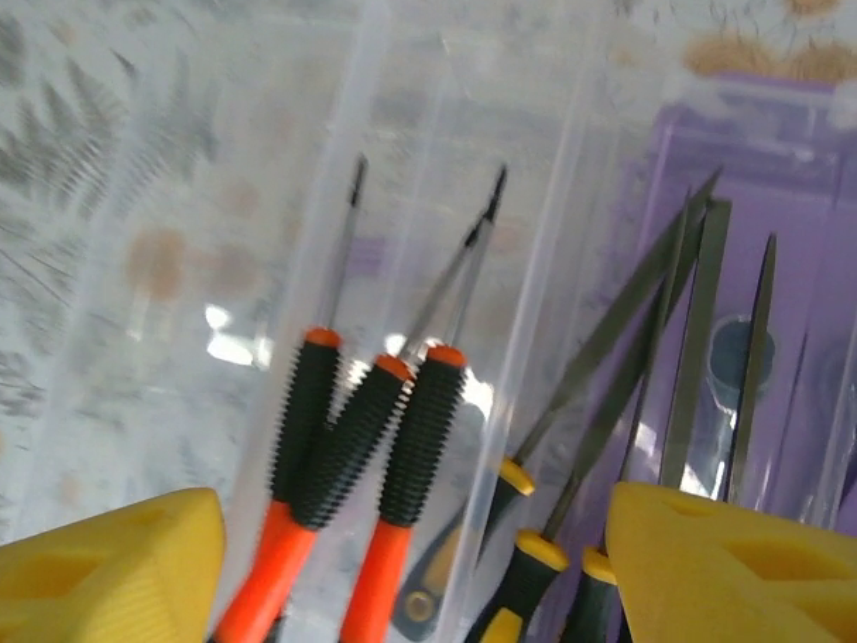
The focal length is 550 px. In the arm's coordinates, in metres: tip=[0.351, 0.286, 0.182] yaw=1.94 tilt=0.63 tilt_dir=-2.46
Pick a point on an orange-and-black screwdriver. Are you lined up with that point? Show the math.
Orange-and-black screwdriver: pixel (425, 423)
Spot straight below the gripper: (489, 435)
Offset right in the picture ≈ -0.006 m
Offset up in the picture ≈ 0.012 m
Picture right, in the arm's axes = (cos(yaw), sin(yaw)) = (cos(1.94), sin(1.94)) = (-0.361, 0.933)
Picture up, in the arm's axes = (-sin(yaw), cos(yaw)) = (-0.933, -0.361)
Move = offset right * picture right + offset up * picture up = -0.006 * (-0.361, 0.933) + 0.012 * (-0.933, -0.361) = (-0.009, -0.010) m
New position = tip + move = (0.351, 0.286) + (-0.009, -0.010) = (0.342, 0.276) m
Distance to move = sqrt((-0.009)^2 + (-0.010)^2) = 0.013 m
Lined up (within 0.02 m)? 0.013 < 0.02, so yes
